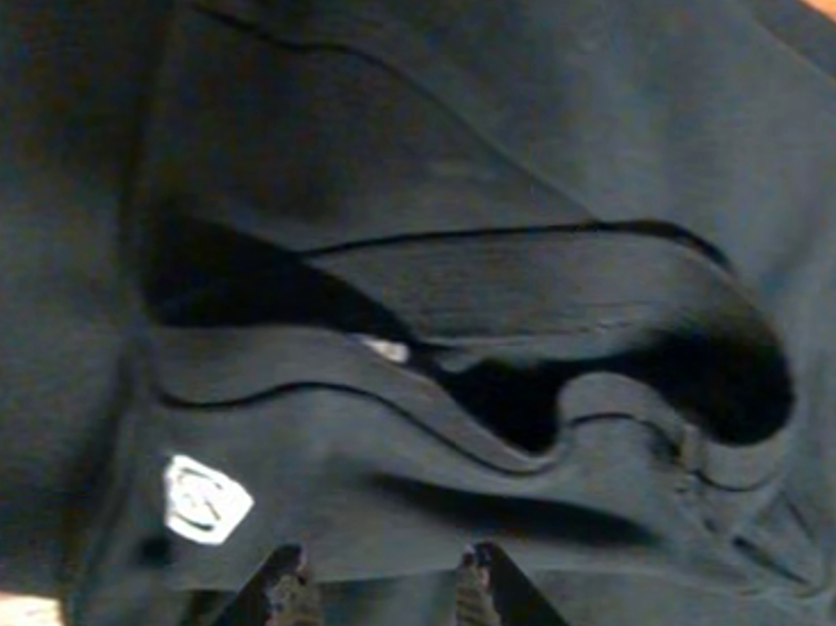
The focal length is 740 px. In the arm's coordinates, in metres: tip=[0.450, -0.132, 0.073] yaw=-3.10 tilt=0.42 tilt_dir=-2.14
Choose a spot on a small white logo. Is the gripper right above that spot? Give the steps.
Small white logo: pixel (208, 501)
Spot straight below the gripper: (317, 460)
Gap right in the picture ≈ -0.021 m
Gap up in the picture ≈ -0.006 m
Picture right, in the arm's axes = (cos(yaw), sin(yaw)) = (cos(-3.10), sin(-3.10)) = (-0.999, -0.042)
Picture up, in the arm's axes = (-sin(yaw), cos(yaw)) = (0.042, -0.999)
Move = gap right * picture right + gap up * picture up = -0.021 * (-0.999, -0.042) + (-0.006) * (0.042, -0.999) = (0.021, 0.007) m
Target = tip + move = (0.450, -0.132) + (0.021, 0.007) = (0.471, -0.125) m
Distance to move = sqrt(0.021^2 + 0.007^2) = 0.022 m
Lined up (within 0.02 m)? 0.022 >= 0.02, so no
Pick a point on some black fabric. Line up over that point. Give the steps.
Black fabric: pixel (502, 144)
Spot straight below the gripper: (317, 460)
Gap right in the picture ≈ 0.046 m
Gap up in the picture ≈ 0.064 m
Picture right, in the arm's axes = (cos(yaw), sin(yaw)) = (cos(-3.10), sin(-3.10)) = (-0.999, -0.042)
Picture up, in the arm's axes = (-sin(yaw), cos(yaw)) = (0.042, -0.999)
Move = gap right * picture right + gap up * picture up = 0.046 * (-0.999, -0.042) + 0.064 * (0.042, -0.999) = (-0.043, -0.066) m
Target = tip + move = (0.450, -0.132) + (-0.043, -0.066) = (0.407, -0.198) m
Distance to move = sqrt((-0.043)^2 + (-0.066)^2) = 0.079 m
Lined up already (within 0.02 m)? 0.079 >= 0.02, so no
